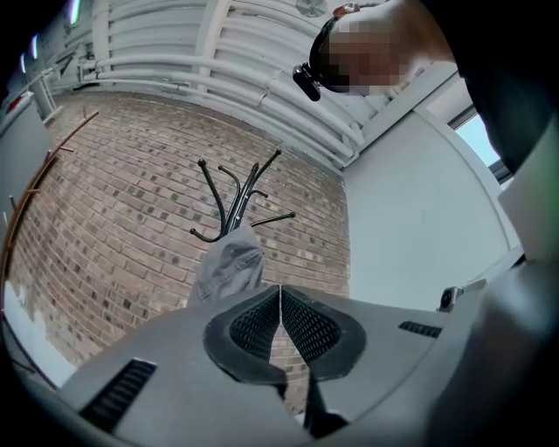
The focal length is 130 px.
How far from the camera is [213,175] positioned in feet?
2.416

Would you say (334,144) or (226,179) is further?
(334,144)

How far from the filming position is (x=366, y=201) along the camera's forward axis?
42.52 inches

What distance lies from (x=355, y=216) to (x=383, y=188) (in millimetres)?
357

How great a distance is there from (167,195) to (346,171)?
5.677 feet

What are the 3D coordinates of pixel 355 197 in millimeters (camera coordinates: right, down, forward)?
(761, -253, 1199)

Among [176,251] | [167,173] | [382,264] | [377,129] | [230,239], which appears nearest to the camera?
[230,239]

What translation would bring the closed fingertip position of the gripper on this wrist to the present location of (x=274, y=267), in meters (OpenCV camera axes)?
(-0.036, 0.194, 0.598)

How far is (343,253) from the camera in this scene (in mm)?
994

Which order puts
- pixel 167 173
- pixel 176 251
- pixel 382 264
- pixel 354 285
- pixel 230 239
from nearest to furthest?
pixel 230 239, pixel 176 251, pixel 167 173, pixel 382 264, pixel 354 285

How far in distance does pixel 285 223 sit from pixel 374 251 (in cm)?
71.7

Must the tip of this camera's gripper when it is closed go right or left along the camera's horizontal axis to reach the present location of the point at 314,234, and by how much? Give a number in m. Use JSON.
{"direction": "right", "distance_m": 0.245}

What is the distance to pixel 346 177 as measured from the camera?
1.415 metres

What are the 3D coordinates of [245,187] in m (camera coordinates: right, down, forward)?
(-0.129, -0.137, 0.487)

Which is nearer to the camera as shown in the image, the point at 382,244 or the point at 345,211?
the point at 382,244

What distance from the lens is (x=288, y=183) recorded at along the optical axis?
39.08 inches

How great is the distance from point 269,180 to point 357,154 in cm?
96.8

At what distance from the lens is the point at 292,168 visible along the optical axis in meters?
1.081

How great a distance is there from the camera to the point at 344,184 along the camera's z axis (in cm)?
140.0

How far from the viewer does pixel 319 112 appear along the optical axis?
0.853 m

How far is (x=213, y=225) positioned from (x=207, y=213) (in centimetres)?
7.7

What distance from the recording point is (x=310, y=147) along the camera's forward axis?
1.269 meters

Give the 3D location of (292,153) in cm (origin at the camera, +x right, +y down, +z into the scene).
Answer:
(11.9, -67.0, 117.2)

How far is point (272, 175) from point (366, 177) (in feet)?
3.150

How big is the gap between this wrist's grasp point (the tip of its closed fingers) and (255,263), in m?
0.154

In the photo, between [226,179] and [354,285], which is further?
[354,285]

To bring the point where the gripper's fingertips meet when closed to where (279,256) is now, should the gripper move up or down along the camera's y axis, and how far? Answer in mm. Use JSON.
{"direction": "down", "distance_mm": 138}
